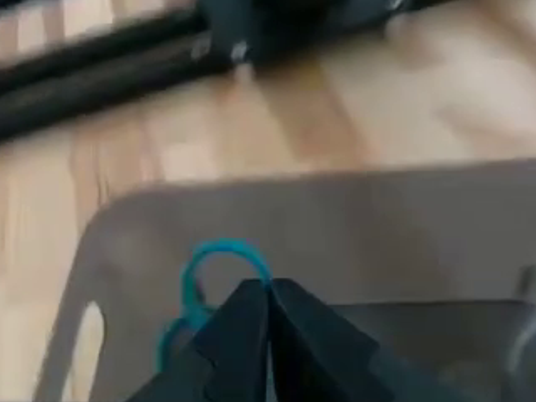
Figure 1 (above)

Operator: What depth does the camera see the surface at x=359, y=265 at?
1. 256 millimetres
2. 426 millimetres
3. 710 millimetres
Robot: 1. 256 millimetres
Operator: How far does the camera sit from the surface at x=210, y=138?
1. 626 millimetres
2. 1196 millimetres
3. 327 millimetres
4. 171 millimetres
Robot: 3. 327 millimetres
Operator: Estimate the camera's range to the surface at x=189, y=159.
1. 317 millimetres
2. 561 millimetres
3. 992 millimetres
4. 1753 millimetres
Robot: 1. 317 millimetres
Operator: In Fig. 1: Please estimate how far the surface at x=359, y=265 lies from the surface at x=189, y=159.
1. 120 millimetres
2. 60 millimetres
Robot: 1. 120 millimetres
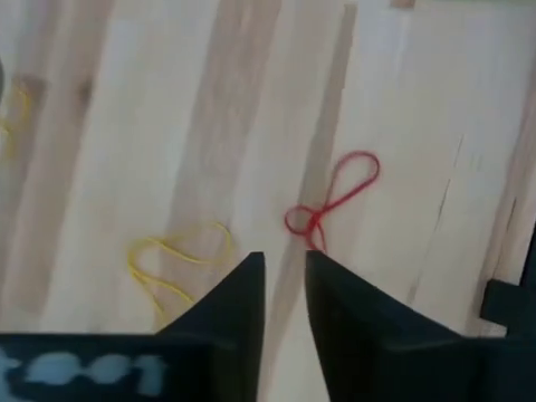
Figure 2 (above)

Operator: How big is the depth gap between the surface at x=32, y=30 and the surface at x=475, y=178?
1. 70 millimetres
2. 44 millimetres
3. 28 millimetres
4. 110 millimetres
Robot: 1. 70 millimetres
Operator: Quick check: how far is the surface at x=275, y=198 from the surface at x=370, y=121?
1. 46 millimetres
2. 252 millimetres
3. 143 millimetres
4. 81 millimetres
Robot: 4. 81 millimetres
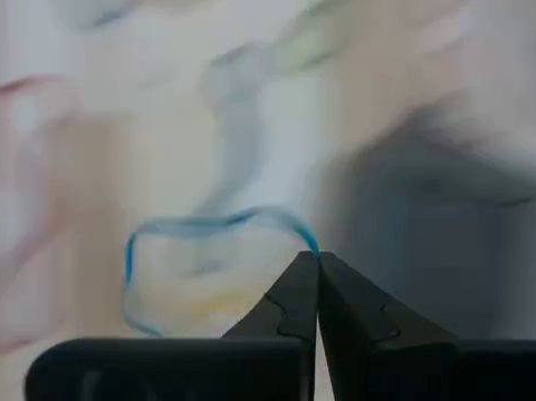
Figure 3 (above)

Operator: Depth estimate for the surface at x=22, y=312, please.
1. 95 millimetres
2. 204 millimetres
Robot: 2. 204 millimetres
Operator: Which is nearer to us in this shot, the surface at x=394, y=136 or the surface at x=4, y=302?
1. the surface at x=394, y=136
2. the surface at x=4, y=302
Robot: 2. the surface at x=4, y=302
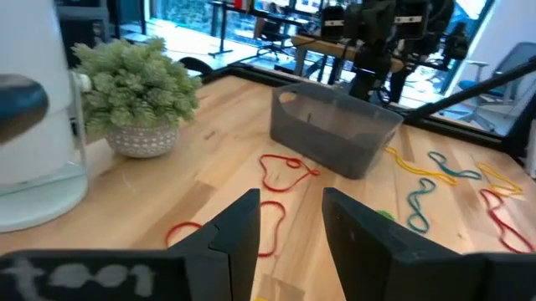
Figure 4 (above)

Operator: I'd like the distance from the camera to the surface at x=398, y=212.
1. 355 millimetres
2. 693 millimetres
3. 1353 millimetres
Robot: 1. 355 millimetres
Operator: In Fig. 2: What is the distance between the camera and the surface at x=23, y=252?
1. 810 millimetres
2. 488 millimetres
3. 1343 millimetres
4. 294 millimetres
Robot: 4. 294 millimetres
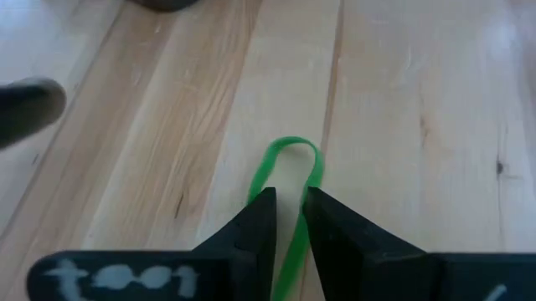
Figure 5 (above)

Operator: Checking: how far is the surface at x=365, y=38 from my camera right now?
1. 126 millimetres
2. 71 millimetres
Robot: 1. 126 millimetres
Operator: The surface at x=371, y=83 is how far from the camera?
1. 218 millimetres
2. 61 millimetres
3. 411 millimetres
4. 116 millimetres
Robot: 4. 116 millimetres
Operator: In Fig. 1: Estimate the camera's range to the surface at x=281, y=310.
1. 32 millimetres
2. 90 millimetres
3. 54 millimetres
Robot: 2. 90 millimetres
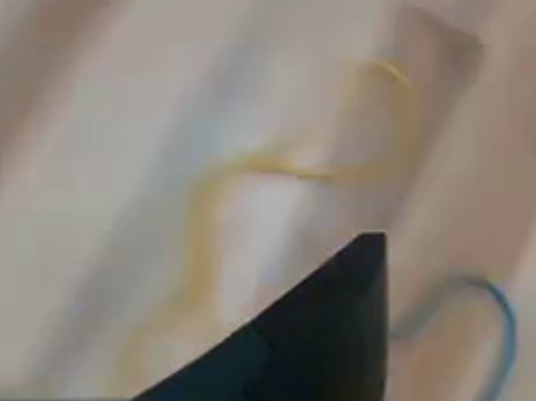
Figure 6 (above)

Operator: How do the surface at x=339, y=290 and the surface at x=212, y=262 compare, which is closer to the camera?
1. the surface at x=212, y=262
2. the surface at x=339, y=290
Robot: 2. the surface at x=339, y=290
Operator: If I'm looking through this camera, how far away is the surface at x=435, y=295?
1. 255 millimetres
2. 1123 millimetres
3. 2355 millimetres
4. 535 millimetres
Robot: 1. 255 millimetres
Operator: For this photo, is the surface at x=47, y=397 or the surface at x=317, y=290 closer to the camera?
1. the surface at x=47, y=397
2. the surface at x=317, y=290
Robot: 2. the surface at x=317, y=290
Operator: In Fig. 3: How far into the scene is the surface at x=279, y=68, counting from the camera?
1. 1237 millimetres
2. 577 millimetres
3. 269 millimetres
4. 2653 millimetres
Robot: 3. 269 millimetres
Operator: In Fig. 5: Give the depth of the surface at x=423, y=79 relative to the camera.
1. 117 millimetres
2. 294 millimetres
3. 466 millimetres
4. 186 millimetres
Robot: 1. 117 millimetres
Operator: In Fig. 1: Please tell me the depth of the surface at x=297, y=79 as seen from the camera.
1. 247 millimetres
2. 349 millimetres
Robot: 2. 349 millimetres
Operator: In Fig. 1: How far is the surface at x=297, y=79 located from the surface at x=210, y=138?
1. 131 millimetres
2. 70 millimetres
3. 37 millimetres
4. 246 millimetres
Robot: 2. 70 millimetres
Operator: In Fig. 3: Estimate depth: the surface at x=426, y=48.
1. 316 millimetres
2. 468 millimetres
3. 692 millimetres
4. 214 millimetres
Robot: 1. 316 millimetres
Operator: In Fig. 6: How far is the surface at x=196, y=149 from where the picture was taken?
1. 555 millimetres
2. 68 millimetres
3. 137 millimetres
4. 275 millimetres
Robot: 4. 275 millimetres
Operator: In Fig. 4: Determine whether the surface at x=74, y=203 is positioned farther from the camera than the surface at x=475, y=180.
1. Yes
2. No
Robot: 2. No
